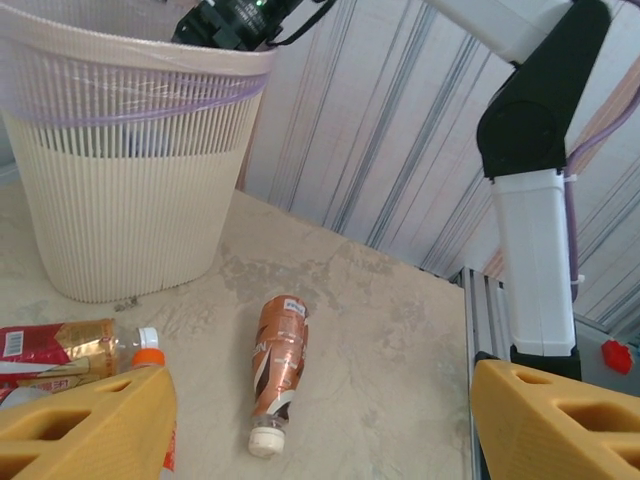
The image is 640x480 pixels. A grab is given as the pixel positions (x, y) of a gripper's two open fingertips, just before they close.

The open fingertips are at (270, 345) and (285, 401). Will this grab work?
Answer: No

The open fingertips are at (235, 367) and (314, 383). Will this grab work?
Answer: Yes

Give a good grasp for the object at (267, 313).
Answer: [[241, 365], [309, 378]]

